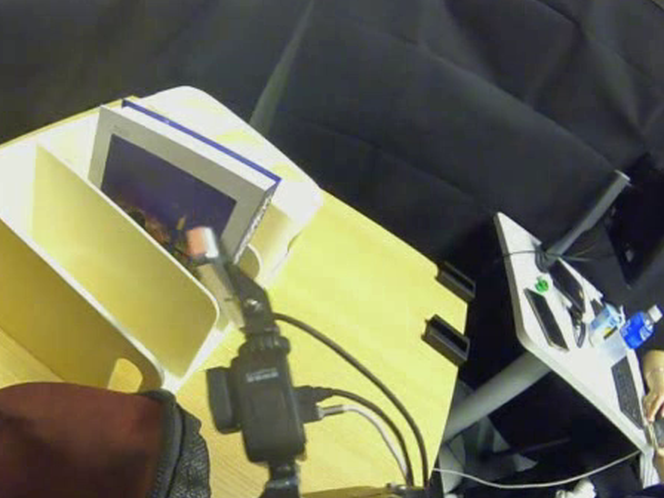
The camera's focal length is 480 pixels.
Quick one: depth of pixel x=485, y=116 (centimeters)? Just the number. 121.0
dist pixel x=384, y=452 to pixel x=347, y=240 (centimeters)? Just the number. 39.3
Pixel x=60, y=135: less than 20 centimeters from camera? No
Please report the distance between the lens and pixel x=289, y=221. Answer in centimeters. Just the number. 51.1
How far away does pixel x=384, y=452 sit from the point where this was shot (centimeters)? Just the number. 50.8
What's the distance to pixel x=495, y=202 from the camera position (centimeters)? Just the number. 131.9
